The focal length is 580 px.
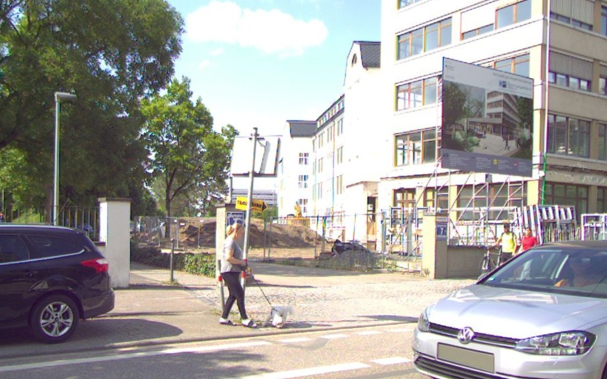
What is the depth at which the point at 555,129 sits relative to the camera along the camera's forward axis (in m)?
47.8

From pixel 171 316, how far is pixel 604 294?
6.05 metres

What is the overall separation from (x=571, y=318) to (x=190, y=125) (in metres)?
37.9

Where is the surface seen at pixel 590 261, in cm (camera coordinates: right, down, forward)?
(317, 80, 714)

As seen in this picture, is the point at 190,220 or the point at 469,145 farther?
the point at 190,220

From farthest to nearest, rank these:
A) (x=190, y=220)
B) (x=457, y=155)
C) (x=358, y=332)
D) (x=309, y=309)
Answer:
(x=190, y=220) → (x=457, y=155) → (x=309, y=309) → (x=358, y=332)

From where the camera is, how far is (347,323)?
32.7 feet

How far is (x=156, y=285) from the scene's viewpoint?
40.7ft

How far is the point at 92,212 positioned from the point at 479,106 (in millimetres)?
14350

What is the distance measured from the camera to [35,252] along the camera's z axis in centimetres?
712

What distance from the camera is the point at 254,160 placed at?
9.97 metres

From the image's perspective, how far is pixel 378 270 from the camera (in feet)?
63.4

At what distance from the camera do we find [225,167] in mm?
10106

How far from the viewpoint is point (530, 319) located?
17.2 ft

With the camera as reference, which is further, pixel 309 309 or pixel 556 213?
pixel 556 213

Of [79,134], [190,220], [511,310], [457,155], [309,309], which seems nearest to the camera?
[511,310]

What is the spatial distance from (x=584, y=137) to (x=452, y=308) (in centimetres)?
4067

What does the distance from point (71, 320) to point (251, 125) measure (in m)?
4.36

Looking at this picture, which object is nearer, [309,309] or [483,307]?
[483,307]

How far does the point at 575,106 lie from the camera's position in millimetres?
41688

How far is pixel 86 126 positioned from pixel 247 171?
970 centimetres

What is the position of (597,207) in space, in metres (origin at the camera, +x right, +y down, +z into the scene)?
(19.70, 1.30, 43.72)

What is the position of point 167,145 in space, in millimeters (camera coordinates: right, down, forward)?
(-10075, -3177, 42394)
